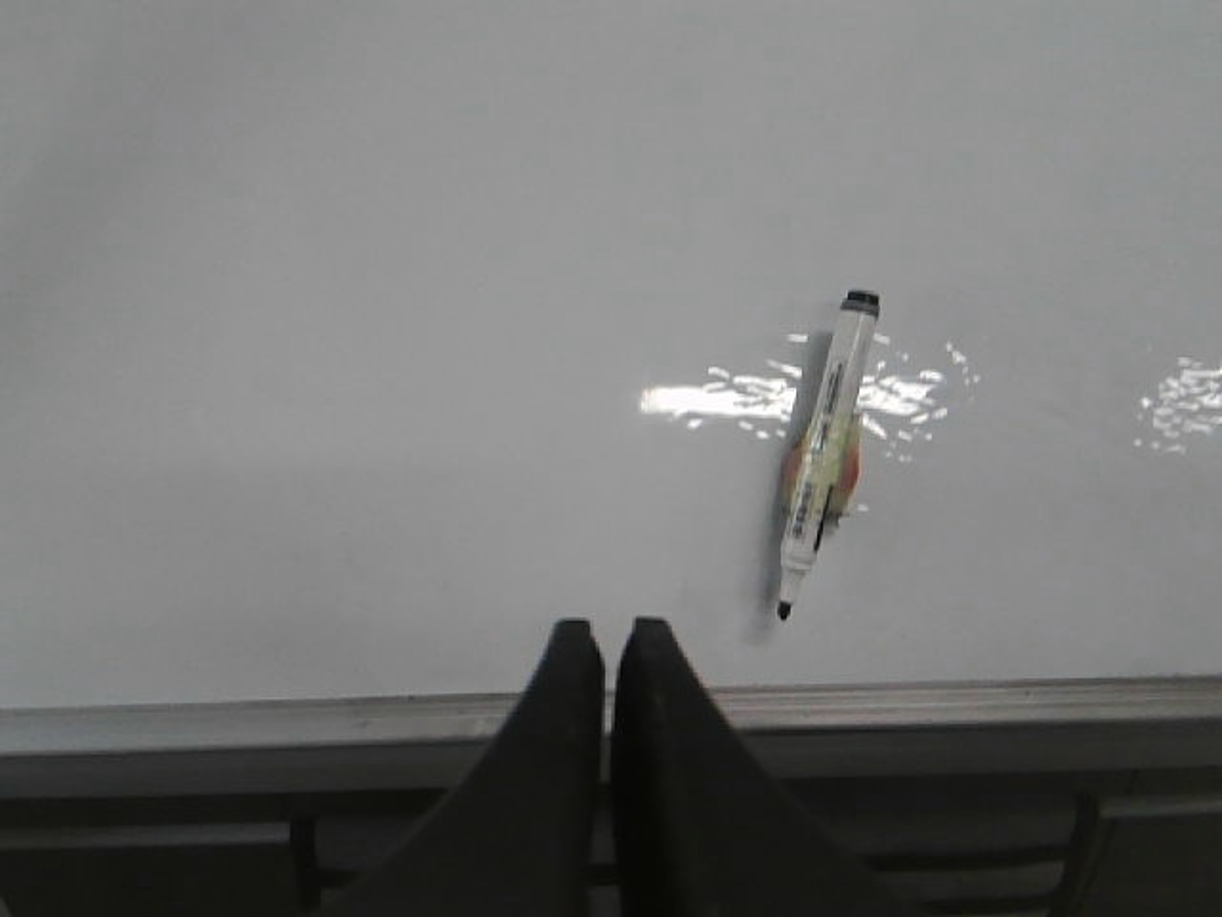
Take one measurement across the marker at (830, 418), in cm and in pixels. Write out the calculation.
True size ≈ 13.4 cm
Endpoints: (785, 618), (860, 291)
Size in pixels = √((860 - 785)² + (618 - 291)²) = 335 px
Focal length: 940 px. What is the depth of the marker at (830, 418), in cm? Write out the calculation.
Distance from the camera = focal length · true size / size in pixels = 940 · 13.4 / 335 = 37.6 cm
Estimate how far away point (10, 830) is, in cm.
42.2
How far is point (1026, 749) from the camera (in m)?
0.42
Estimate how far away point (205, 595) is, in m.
0.39
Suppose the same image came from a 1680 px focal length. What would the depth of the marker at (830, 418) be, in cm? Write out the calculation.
Distance from the camera = focal length · true size / size in pixels = 1680 · 13.4 / 335 = 67.2 cm
